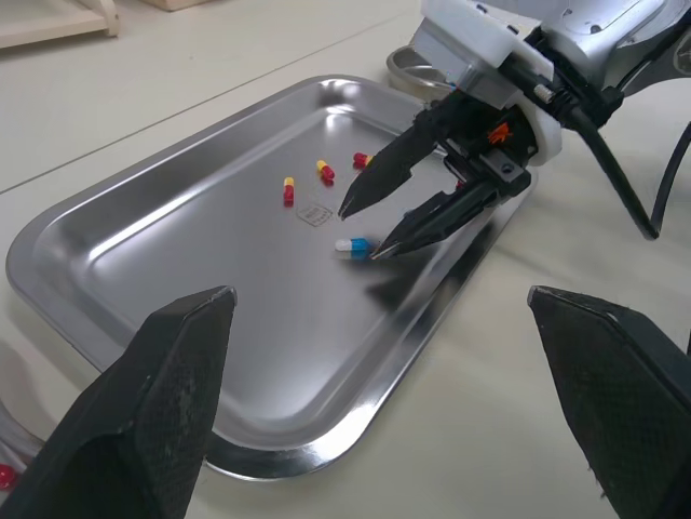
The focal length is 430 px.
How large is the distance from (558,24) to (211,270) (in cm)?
22.2

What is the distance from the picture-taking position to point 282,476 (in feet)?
0.495

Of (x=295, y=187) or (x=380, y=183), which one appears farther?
(x=295, y=187)

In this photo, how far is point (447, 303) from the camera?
0.212 m

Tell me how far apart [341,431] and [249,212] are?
0.158 m

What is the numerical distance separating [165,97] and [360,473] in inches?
13.17

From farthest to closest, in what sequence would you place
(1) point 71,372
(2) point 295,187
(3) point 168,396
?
(2) point 295,187
(1) point 71,372
(3) point 168,396

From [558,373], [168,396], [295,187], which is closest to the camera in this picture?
[168,396]

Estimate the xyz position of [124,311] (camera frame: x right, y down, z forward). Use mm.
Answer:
(-114, 27, 215)

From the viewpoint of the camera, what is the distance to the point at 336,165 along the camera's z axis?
31.9 centimetres

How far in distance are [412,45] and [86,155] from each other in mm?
241

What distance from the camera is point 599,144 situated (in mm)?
198

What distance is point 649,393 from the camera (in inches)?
2.49

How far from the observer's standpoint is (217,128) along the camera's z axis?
291 millimetres

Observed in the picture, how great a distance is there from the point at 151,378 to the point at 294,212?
22.3 centimetres

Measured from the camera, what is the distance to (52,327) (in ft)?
0.605

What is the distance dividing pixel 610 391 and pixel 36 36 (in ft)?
1.679

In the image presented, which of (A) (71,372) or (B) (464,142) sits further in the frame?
(B) (464,142)

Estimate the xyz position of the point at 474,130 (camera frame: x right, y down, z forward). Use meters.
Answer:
(0.065, -0.067, 0.220)

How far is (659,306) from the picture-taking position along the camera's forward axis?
25.7cm

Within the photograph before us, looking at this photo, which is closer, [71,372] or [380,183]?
[71,372]

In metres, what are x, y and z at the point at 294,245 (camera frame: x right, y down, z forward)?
(-0.033, -0.008, 0.257)

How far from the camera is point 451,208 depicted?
8.78 inches
